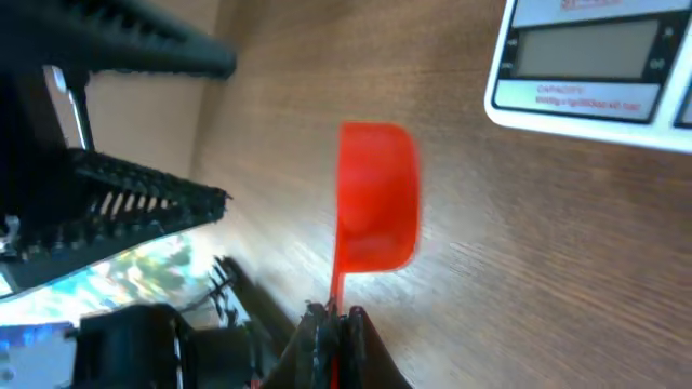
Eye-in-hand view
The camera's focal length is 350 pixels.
Operator: Quick one: depth of the scoop near column 376, row 195? [cm] Format: JSON
Robot: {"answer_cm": 10.9}
Operator: Need to know if the point at column 61, row 179 is further from the camera than the point at column 233, row 237. Format: JSON
Robot: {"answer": false}
Operator: Is the point at column 430, row 15 nearer the camera than the point at column 128, row 240, or is it the reverse? Format: JSON
Robot: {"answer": "point at column 128, row 240"}
Operator: What's the camera's distance to the point at column 652, row 280? [cm] Format: JSON
Robot: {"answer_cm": 13.3}
Operator: How far are the point at column 430, row 15 and the scoop near column 376, row 195 from each other? [cm] Format: JSON
Robot: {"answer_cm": 19.1}
Operator: Find the real distance, not the image one, between the point at column 58, row 198 and the point at column 128, row 240. [cm] Format: JSON
Robot: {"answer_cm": 3.7}
Operator: what is distance of the point at column 602, row 346 to the camera
[cm] Format: JSON
Robot: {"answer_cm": 14.3}
